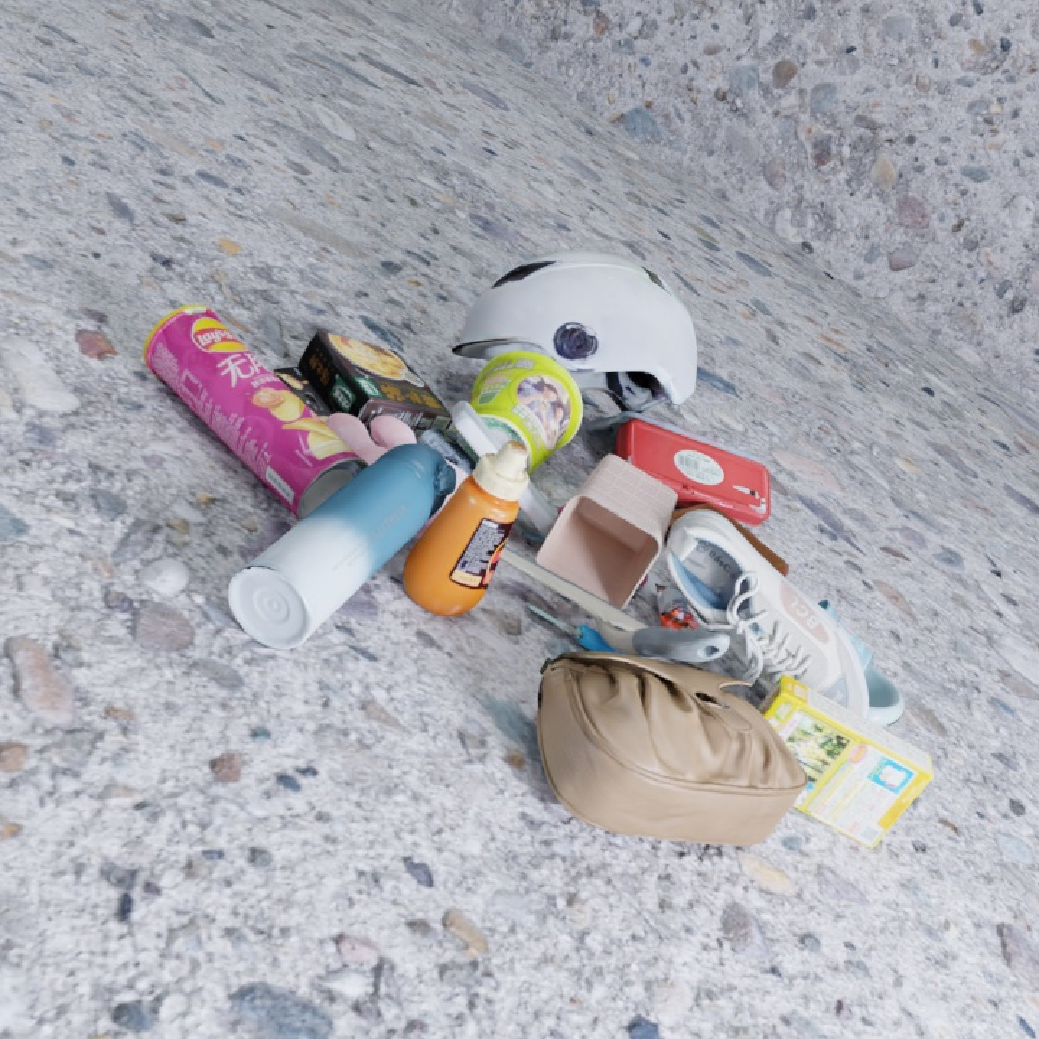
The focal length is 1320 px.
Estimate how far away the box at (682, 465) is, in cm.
147.2
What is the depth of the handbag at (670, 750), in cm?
94.9
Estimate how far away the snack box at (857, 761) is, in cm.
104.7
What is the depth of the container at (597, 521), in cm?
117.9
